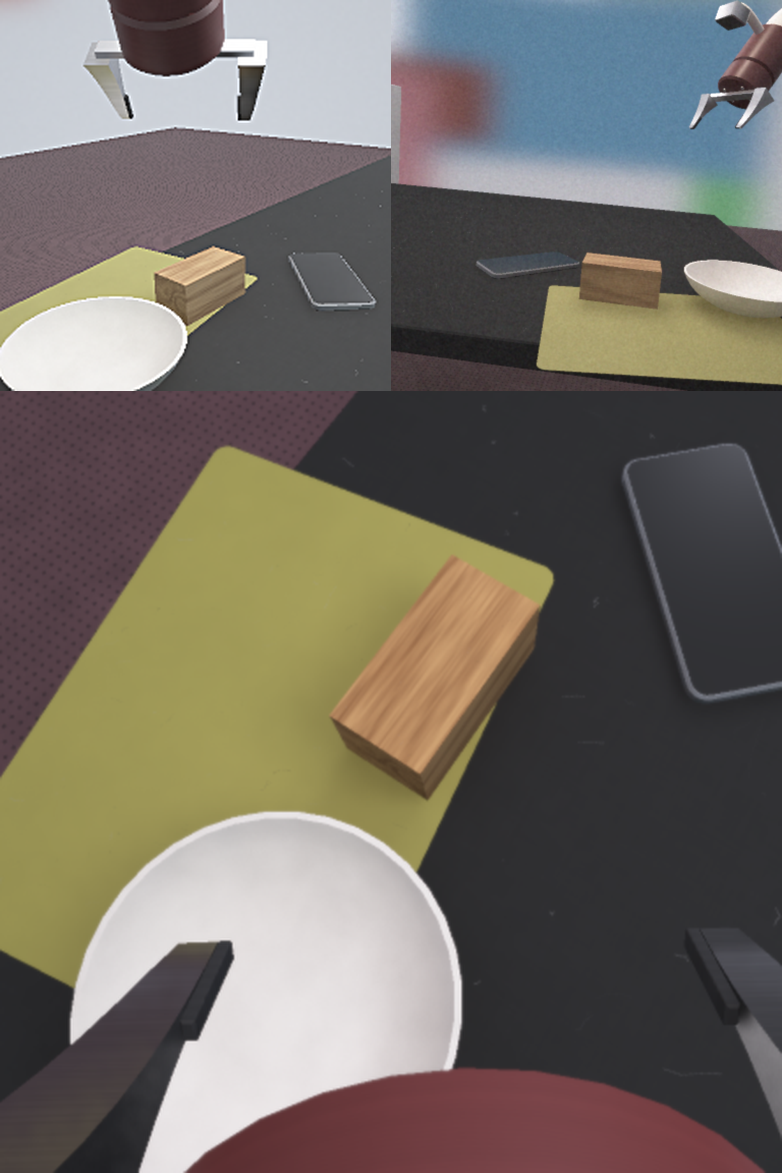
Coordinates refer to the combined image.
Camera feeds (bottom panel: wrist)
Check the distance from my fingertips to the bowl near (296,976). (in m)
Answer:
My estimate: 0.246 m.
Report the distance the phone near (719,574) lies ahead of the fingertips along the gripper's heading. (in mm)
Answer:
About 302 mm, forward only.
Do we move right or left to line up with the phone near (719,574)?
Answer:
Looks like right.
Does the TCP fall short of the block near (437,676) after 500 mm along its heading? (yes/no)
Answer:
no
